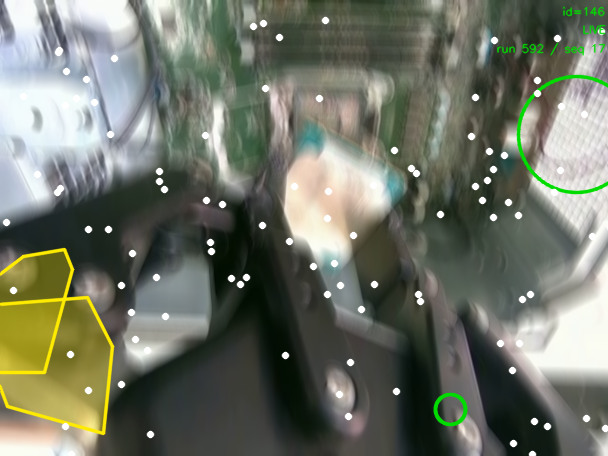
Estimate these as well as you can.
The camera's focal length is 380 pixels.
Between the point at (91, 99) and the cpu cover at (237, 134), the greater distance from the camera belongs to the cpu cover at (237, 134).
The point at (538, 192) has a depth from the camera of 11.4 inches.
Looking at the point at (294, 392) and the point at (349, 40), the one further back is the point at (349, 40).
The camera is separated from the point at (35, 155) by 9.9 inches.
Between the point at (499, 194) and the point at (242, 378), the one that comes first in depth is the point at (242, 378).
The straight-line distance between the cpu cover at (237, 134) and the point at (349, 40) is 4.6 inches.
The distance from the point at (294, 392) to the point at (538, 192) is 11.8 inches.
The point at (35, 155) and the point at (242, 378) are 10.4 inches apart.
